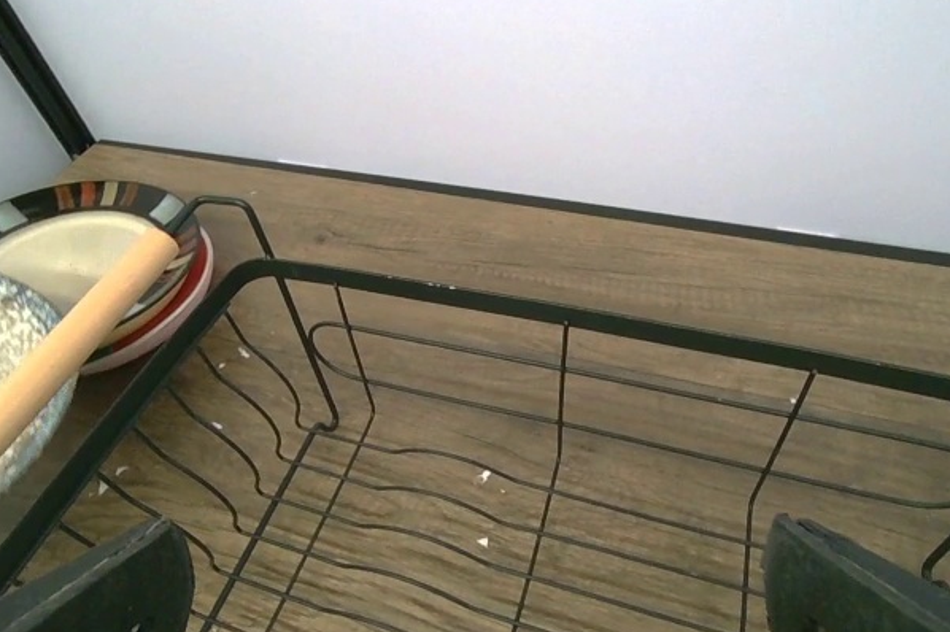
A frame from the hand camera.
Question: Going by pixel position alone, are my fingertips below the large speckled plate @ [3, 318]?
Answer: yes

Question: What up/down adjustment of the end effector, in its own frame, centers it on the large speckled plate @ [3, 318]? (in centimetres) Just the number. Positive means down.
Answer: 9

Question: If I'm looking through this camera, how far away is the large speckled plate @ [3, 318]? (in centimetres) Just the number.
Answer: 39

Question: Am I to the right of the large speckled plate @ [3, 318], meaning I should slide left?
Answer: yes

